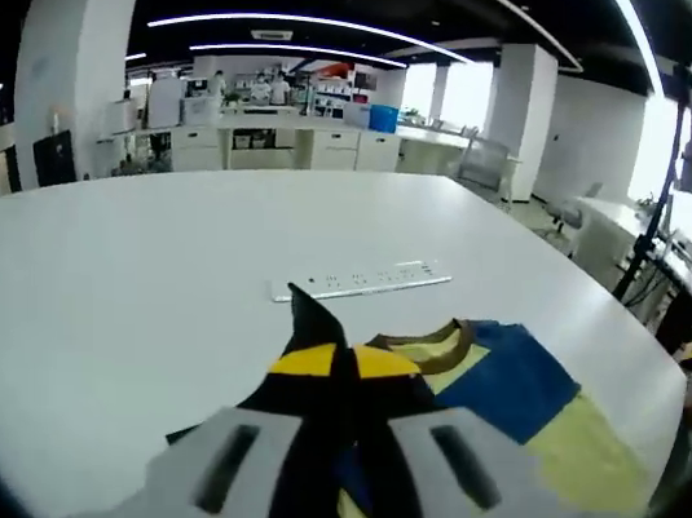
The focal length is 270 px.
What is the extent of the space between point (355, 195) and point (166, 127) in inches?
73.58

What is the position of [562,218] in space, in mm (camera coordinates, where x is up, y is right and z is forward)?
(368, 2279, 2219)

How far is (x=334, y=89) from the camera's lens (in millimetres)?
4889

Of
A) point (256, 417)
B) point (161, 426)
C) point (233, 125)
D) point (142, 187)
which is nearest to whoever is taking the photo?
point (256, 417)

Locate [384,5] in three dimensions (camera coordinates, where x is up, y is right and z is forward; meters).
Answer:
(3.700, 0.602, 2.729)

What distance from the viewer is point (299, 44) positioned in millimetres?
4376

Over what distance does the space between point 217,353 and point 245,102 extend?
5449mm

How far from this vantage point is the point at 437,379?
0.888 ft

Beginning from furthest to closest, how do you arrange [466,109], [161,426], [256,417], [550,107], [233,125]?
[466,109] > [550,107] > [233,125] > [161,426] > [256,417]

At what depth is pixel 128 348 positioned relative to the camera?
0.238 m

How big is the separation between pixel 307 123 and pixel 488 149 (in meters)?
1.760

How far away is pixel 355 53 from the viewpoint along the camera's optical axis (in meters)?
4.694

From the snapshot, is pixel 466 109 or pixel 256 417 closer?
pixel 256 417

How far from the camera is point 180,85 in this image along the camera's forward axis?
4.883 ft

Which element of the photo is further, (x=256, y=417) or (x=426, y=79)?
(x=426, y=79)

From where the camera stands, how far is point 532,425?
0.710ft

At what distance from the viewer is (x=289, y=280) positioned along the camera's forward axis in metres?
0.394

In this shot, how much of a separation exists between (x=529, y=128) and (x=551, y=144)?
971 millimetres

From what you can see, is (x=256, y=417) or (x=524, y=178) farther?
(x=524, y=178)

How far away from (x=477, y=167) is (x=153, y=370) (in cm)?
280.0

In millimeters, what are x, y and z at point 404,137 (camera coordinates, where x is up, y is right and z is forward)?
(1073, 524, 2241)

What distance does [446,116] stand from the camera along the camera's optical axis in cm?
478.2

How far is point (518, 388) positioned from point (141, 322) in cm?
47.1
